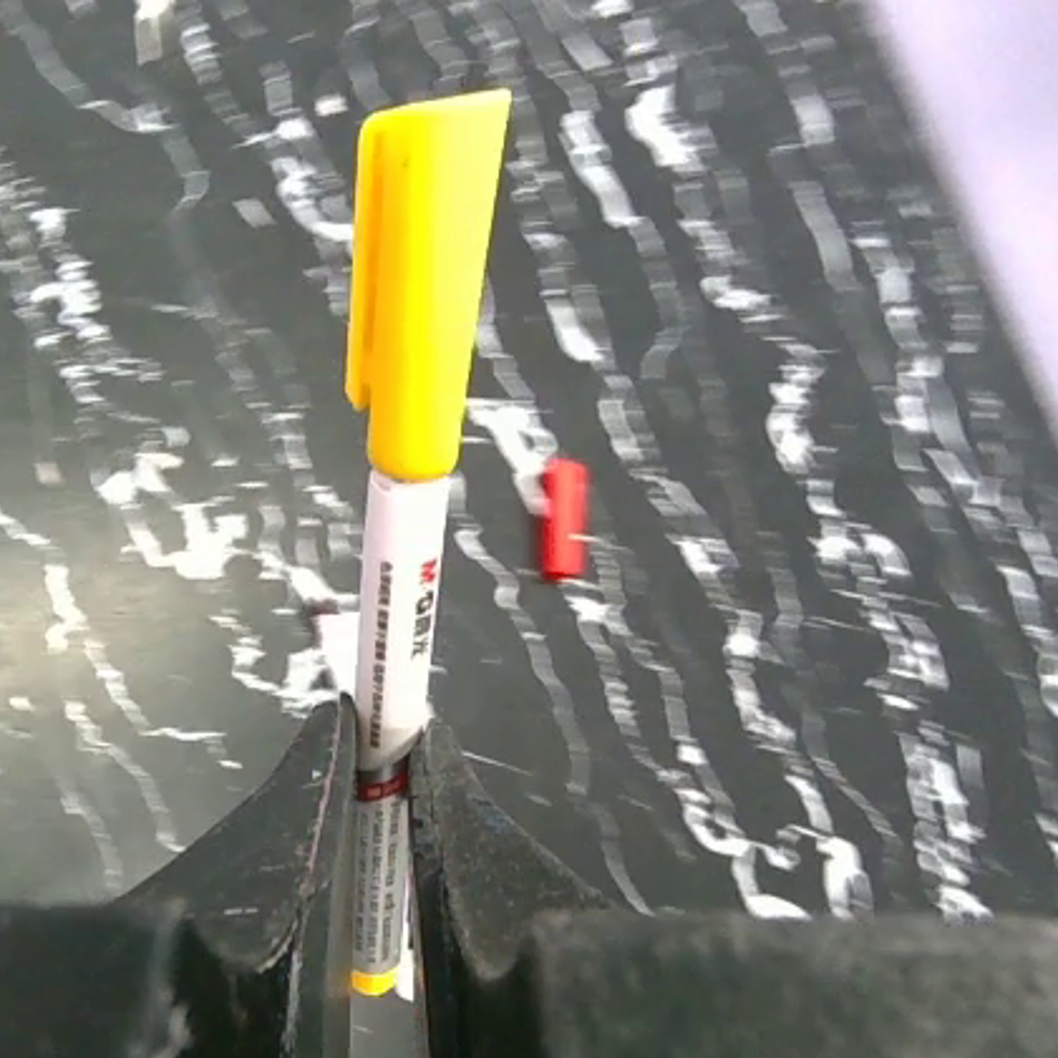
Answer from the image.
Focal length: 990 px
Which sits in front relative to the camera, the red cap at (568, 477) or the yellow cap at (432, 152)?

yellow cap

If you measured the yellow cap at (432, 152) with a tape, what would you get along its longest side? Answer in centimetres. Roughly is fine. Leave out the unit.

4

